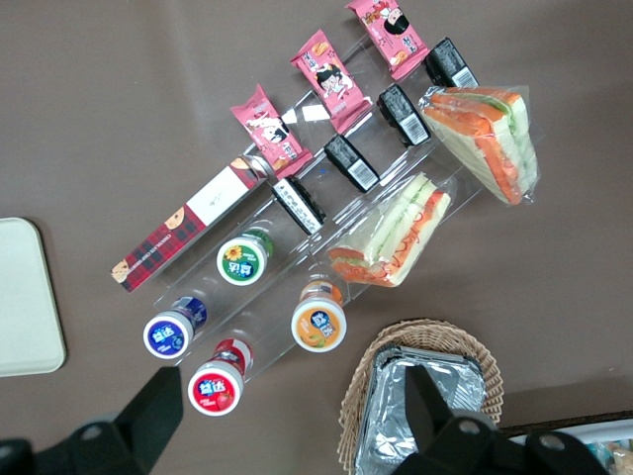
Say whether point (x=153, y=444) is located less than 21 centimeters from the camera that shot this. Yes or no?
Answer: Yes
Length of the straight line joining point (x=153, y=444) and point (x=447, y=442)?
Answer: ~8.8 centimeters
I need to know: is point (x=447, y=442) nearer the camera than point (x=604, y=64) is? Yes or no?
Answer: Yes
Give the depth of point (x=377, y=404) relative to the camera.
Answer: ~56.6 centimeters
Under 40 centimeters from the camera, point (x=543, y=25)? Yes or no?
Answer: No
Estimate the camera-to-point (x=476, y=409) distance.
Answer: ~55.6 centimeters
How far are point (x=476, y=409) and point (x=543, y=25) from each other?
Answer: ~56.6 centimeters
